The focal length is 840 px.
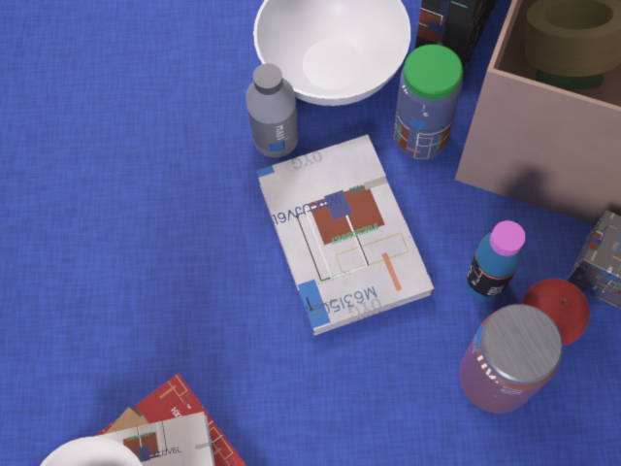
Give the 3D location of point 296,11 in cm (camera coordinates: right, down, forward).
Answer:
(-1.7, -26.5, 101.1)

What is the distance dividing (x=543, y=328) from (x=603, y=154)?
18.2 centimetres

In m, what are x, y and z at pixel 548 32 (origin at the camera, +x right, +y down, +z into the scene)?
(0.261, -0.219, 0.925)

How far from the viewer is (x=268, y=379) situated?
0.873 meters

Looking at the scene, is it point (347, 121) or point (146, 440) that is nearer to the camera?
point (146, 440)

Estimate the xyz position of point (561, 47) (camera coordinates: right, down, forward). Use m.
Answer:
(0.274, -0.203, 0.923)

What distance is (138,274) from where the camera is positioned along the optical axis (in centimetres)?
92.1

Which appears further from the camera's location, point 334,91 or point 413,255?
point 334,91

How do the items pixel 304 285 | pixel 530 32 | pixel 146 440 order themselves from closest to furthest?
pixel 146 440, pixel 304 285, pixel 530 32

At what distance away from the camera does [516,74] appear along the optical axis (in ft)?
3.285

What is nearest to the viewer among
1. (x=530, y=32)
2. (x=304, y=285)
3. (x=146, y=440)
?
(x=146, y=440)

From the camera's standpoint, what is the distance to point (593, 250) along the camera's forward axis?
84.2 centimetres

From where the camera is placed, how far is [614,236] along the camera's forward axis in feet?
2.779

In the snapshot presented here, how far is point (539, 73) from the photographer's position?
3.220 feet

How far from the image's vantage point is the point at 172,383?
0.848 m

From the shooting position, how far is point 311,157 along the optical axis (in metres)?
0.947

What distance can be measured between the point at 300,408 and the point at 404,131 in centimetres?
31.5

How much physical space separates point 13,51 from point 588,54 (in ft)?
2.226

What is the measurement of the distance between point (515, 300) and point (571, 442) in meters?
0.154

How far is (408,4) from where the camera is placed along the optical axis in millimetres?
1048

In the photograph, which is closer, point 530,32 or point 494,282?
point 494,282

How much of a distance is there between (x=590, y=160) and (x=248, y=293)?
37.5 cm

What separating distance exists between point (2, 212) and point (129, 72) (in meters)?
0.224
